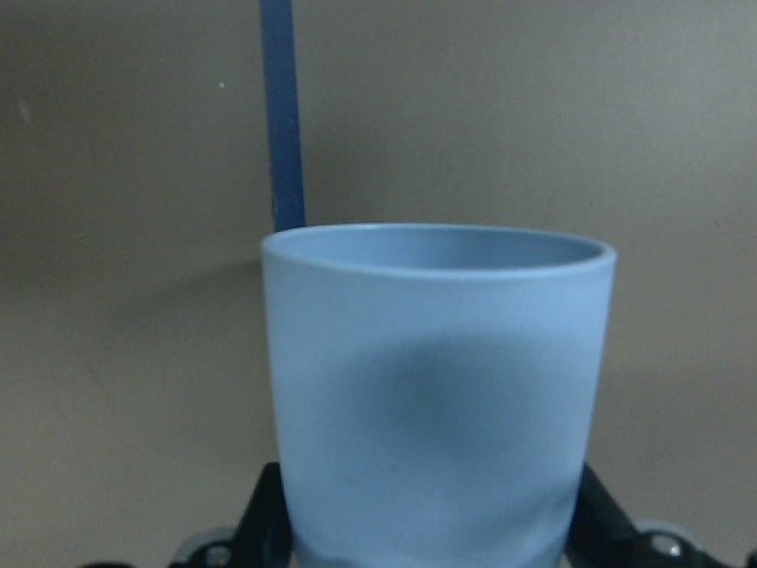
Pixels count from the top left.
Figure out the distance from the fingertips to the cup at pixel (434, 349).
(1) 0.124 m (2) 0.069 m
(2)
